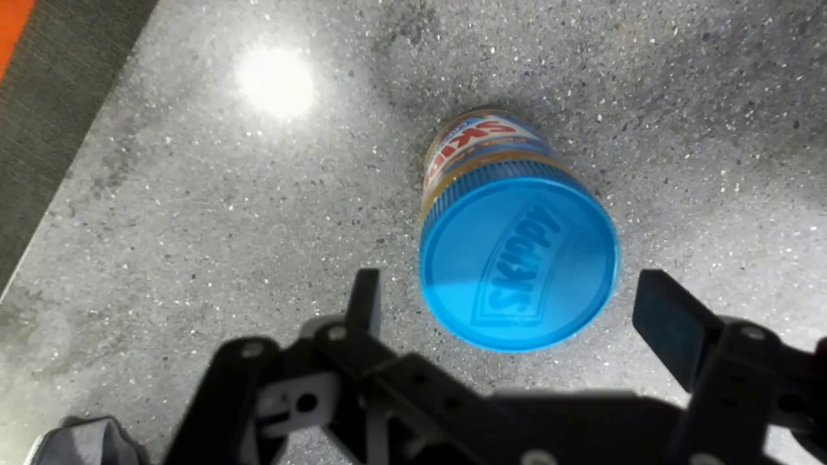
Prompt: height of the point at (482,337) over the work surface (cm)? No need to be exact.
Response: 13 cm.

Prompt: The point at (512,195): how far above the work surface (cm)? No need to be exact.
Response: 13 cm.

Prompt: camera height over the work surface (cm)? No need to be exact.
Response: 28 cm.

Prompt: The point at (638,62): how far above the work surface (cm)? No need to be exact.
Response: 0 cm.

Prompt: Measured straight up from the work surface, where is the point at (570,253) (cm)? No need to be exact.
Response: 13 cm.

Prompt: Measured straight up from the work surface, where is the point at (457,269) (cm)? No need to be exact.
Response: 13 cm.

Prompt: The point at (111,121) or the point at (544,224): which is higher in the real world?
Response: The point at (544,224).

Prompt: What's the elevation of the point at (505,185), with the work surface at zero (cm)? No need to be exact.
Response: 13 cm.

